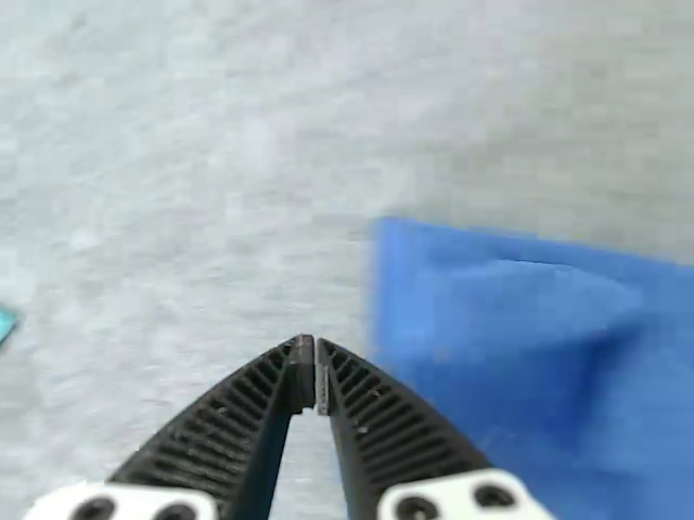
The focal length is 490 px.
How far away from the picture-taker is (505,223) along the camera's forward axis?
0.633ft

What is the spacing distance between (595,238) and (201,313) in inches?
6.26

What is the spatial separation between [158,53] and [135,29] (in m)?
0.011

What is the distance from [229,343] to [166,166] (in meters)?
0.075

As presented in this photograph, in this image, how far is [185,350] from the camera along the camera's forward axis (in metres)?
0.204

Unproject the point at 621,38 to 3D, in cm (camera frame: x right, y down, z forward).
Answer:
(10.2, -7.8, 17.7)

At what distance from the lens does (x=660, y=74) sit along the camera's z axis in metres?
0.179

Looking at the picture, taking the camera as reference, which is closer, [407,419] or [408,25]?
[407,419]

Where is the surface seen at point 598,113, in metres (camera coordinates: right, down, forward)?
(0.097, -0.053, 0.183)

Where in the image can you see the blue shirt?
(542,358)

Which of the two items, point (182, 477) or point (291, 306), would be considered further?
point (291, 306)

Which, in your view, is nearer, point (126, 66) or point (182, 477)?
point (182, 477)

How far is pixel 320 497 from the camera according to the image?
0.225 metres

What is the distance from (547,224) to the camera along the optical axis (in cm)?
19.3

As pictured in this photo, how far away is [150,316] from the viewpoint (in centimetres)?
20.0

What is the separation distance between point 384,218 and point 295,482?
0.414 ft

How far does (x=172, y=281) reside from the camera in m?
0.196

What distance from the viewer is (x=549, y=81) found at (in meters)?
0.180
